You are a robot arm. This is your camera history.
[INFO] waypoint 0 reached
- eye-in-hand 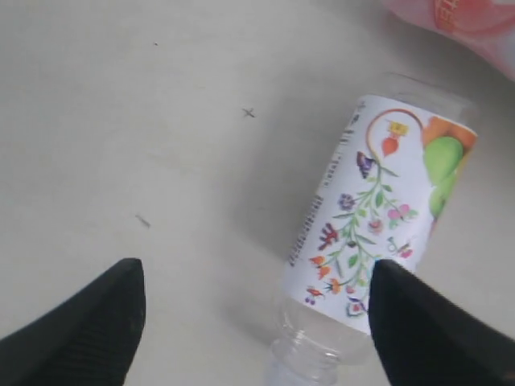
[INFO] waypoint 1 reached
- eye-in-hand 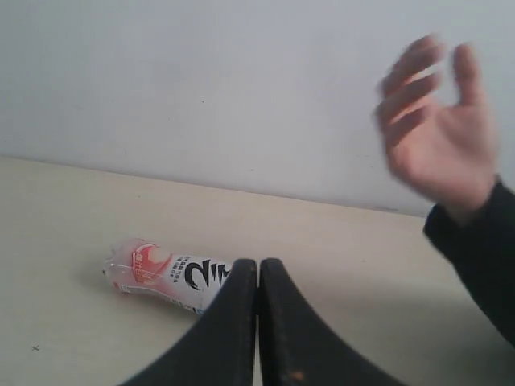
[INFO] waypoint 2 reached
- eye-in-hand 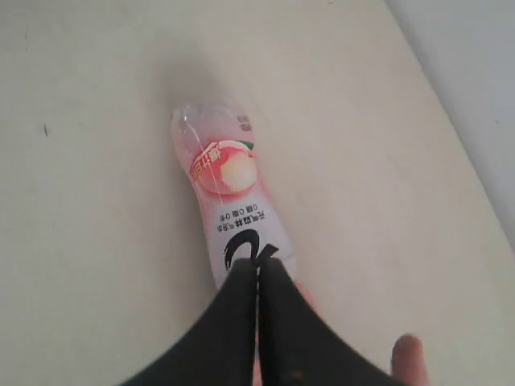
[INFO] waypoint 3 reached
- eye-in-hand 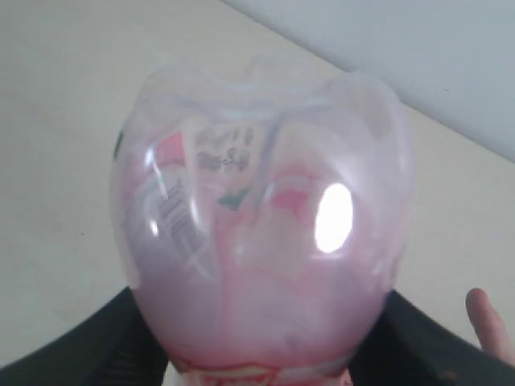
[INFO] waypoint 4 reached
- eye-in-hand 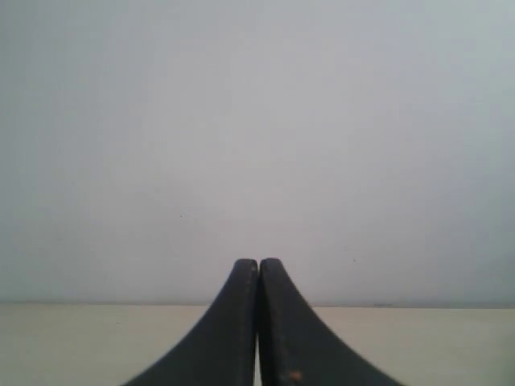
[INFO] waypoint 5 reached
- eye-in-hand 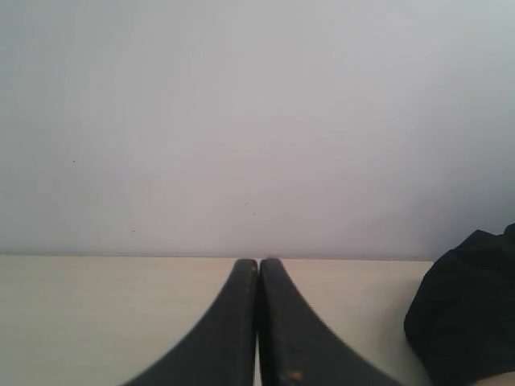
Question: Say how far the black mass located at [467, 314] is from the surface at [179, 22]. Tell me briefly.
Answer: About 49.3 centimeters apart.

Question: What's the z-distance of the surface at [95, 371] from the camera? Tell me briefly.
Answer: Roughly 42.3 centimeters.

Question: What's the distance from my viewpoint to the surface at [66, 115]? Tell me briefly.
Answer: Roughly 59.1 centimeters from the viewpoint.

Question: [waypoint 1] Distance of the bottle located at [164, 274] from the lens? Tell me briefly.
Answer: The depth is 48.0 centimeters.

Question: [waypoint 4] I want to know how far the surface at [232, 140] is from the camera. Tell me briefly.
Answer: Depth: 62.5 centimeters.

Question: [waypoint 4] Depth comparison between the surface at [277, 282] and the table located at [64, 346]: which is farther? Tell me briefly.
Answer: The table located at [64, 346] lies farther out.

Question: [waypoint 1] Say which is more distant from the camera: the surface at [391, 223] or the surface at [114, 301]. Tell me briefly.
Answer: The surface at [391, 223] lies farther out.

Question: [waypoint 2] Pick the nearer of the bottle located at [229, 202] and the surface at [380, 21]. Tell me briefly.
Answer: The bottle located at [229, 202] sits closer.

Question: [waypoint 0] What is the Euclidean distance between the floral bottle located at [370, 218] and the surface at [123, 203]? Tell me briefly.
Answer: 18.9 centimeters

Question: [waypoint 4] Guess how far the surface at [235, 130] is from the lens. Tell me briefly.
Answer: It's about 62.0 centimeters away.

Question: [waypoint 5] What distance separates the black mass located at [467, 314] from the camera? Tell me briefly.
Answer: 38.6 centimeters, roughly.

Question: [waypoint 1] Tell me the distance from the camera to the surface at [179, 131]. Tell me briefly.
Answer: Somewhere near 69.1 centimeters.

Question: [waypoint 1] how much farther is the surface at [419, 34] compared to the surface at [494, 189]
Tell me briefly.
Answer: Roughly 19.6 centimeters farther from the camera.

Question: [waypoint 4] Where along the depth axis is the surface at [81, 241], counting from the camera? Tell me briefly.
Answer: Approximately 71.1 centimeters.

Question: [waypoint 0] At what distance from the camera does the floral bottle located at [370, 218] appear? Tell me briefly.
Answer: Looks like 18.7 centimeters.

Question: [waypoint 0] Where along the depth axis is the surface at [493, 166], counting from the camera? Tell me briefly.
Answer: I'd say 24.9 centimeters.

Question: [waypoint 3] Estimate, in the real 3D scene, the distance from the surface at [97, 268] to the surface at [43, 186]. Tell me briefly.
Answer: I'd say 11.7 centimeters.

